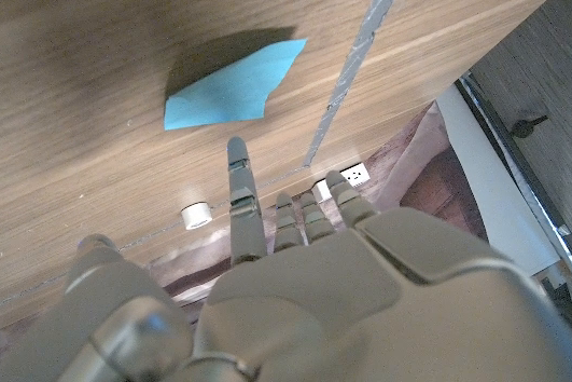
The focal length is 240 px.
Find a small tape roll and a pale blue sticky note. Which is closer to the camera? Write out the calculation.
Small tape roll: at (196, 214), depth ≈ 34.9 cm
Pale blue sticky note: at (224, 97), depth ≈ 15.6 cm
Depths: 15.6 < 34.9
Closer: pale blue sticky note
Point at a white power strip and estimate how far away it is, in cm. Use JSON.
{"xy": [357, 175], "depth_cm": 63.1}
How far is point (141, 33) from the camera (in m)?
0.101
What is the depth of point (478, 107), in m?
1.392
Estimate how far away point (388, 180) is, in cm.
67.9
